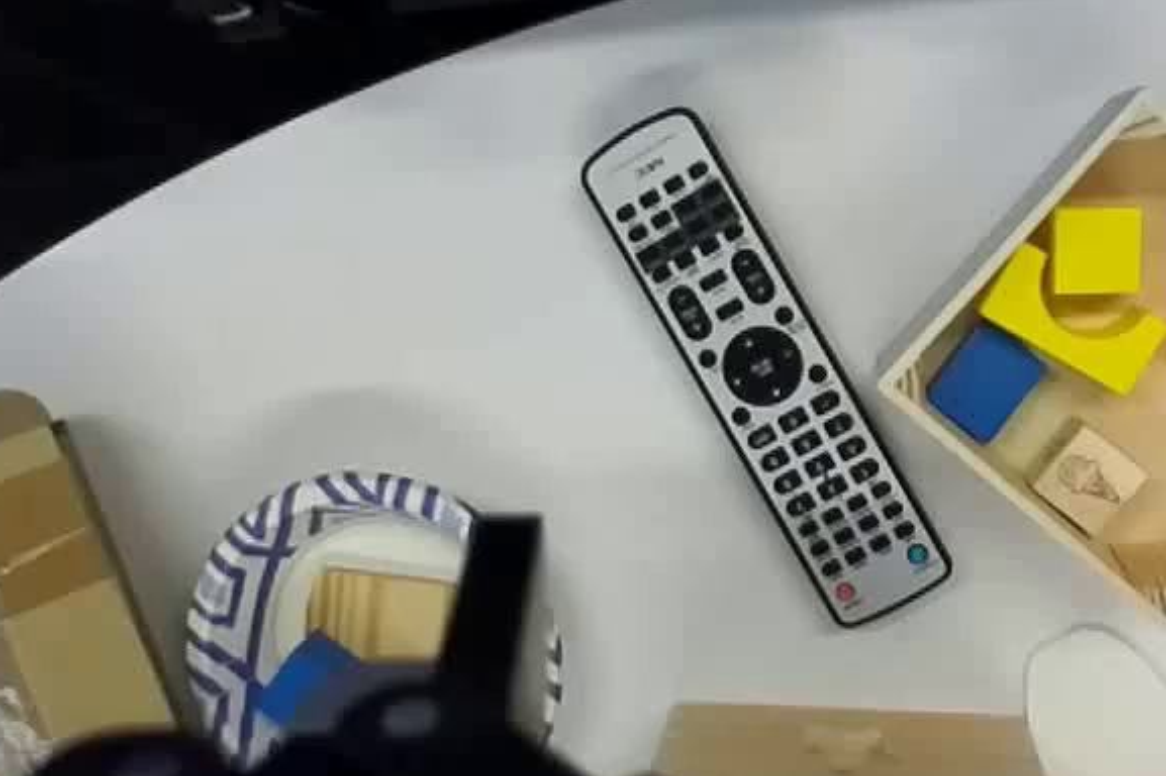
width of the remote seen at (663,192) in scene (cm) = 5.0
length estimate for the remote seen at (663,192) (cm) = 20.9
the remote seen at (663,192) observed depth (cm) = 55.6
